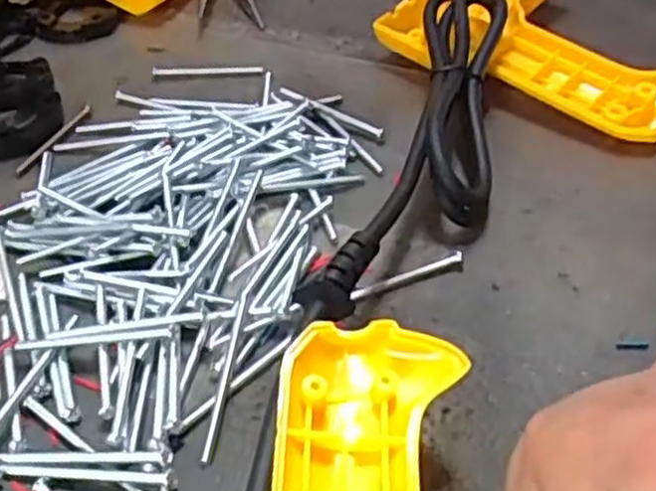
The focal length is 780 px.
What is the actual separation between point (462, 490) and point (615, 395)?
0.216ft

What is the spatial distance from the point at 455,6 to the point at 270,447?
0.27 metres

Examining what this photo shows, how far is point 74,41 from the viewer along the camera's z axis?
46.1cm

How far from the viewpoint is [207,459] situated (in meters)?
0.26

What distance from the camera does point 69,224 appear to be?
33.0cm

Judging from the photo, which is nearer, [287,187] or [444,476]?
[444,476]

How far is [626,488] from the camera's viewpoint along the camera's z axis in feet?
0.55

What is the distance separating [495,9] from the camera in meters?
0.40

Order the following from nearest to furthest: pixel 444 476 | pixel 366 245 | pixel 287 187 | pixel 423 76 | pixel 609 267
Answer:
pixel 444 476, pixel 366 245, pixel 609 267, pixel 287 187, pixel 423 76

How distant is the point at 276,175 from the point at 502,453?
15.8cm

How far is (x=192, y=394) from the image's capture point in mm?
275

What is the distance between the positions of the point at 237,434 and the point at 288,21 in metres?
0.29

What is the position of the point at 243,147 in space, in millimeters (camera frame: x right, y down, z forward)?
(-39, -45, 355)

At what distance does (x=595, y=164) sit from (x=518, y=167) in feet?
0.12

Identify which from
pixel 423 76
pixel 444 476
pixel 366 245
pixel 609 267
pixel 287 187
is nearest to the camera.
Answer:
pixel 444 476

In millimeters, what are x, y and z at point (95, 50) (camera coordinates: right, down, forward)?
(-140, -117, 454)

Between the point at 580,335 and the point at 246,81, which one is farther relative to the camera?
the point at 246,81

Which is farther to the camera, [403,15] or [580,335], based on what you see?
[403,15]

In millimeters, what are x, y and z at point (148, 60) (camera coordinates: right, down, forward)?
(-105, -109, 446)

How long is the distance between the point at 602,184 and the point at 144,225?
20.0 centimetres

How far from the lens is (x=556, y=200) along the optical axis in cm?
34.3

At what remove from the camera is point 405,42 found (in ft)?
1.34

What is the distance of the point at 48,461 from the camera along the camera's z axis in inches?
10.22
